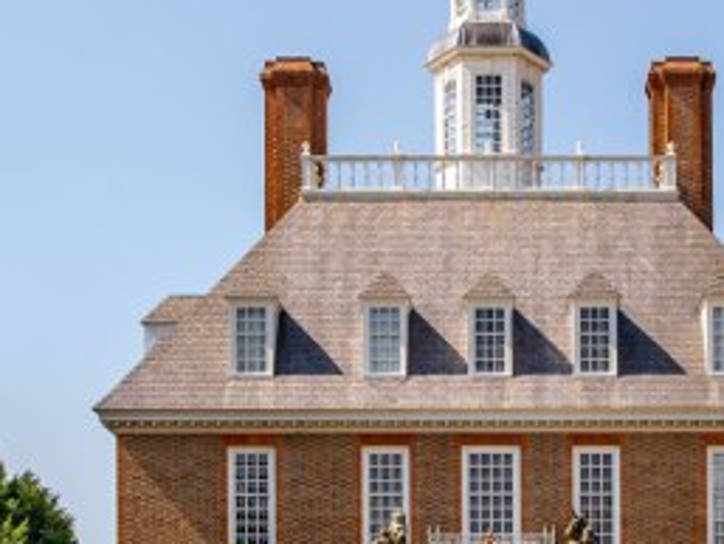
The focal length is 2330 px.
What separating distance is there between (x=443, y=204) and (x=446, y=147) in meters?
4.10

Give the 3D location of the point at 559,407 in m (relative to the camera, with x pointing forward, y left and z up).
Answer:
(38.72, -3.28, -2.25)

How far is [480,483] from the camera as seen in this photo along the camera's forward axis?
38.8 meters

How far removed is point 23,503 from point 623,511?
1222 inches

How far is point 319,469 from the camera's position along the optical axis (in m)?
38.8

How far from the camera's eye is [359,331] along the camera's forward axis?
131ft

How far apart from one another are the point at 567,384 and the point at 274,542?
18.3ft

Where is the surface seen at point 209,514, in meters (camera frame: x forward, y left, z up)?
(38.67, 2.52, -4.01)

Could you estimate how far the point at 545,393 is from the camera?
128 feet

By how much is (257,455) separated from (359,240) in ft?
16.1

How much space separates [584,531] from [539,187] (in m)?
17.9

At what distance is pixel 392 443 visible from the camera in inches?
1530

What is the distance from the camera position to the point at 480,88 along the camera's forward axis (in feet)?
151

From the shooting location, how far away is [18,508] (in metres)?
65.6

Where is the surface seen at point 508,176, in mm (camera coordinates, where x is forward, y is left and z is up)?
(43430, -2726, 1782)

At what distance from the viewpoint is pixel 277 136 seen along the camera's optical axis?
43.7 m

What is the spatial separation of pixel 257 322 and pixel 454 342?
11.1ft

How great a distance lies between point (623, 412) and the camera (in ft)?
126
